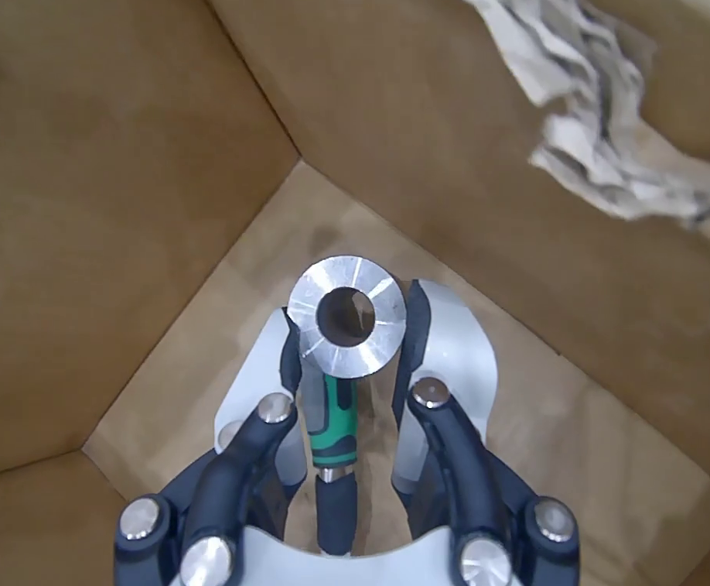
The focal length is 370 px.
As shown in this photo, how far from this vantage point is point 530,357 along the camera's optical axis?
18.6 cm

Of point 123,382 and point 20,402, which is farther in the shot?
point 123,382

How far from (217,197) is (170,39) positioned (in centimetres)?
7.7

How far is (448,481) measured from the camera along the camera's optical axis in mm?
71

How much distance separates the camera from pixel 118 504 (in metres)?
0.209

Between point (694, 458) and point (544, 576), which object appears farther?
point (694, 458)

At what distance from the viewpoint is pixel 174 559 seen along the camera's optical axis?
69 millimetres

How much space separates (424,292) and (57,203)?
0.408ft

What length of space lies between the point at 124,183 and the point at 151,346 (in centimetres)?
11.2

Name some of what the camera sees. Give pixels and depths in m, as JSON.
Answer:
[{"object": "box floor", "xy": [244, 320], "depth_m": 0.213}]

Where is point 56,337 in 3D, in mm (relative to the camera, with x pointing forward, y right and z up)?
(157, -128, -20)

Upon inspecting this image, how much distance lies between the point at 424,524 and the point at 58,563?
186 millimetres

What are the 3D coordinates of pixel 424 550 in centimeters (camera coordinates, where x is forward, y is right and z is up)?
(6.3, 1.1, -4.4)

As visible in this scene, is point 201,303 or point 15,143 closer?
point 15,143

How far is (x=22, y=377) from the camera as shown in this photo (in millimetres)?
155

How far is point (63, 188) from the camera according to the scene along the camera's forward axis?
122 millimetres

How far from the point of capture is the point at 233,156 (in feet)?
0.581

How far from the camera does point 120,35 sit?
106 millimetres
